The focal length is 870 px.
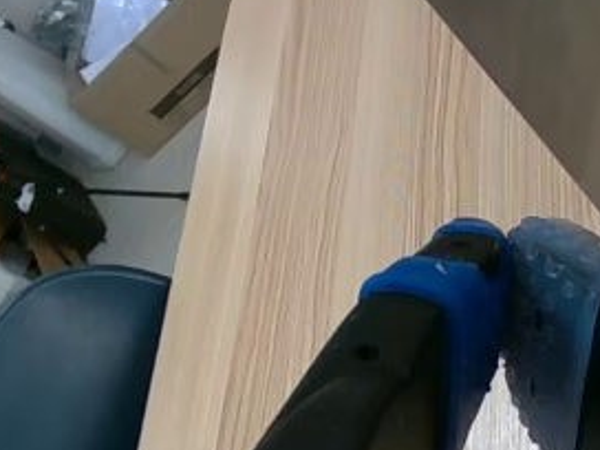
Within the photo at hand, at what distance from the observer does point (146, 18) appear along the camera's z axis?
6.998 ft

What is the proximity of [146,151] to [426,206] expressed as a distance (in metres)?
1.94

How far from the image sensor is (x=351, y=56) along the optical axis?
0.58 meters

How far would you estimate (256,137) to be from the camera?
2.031 ft

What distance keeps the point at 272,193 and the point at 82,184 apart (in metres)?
1.95

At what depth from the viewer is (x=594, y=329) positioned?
98 mm

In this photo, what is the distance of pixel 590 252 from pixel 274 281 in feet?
1.40

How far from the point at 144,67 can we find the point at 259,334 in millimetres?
1757

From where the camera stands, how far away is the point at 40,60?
2293 mm

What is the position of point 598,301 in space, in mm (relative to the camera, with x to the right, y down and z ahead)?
(35, 9, 97)

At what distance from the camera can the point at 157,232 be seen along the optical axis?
2124mm

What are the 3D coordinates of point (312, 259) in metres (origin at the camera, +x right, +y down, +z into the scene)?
(0.008, 0.020, 0.517)

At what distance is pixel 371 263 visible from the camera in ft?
1.57

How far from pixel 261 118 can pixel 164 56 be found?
1608 millimetres

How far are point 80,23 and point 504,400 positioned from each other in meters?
2.12

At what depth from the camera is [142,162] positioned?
7.702 ft

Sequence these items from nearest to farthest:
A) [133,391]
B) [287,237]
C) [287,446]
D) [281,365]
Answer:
[287,446], [281,365], [287,237], [133,391]

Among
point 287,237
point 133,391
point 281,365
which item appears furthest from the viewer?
point 133,391

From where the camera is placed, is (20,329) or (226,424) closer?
(226,424)

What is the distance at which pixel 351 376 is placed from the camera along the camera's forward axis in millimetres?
86

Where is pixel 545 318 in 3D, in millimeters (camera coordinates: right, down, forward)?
(32, 12, 110)

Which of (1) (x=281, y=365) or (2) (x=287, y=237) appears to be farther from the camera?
(2) (x=287, y=237)
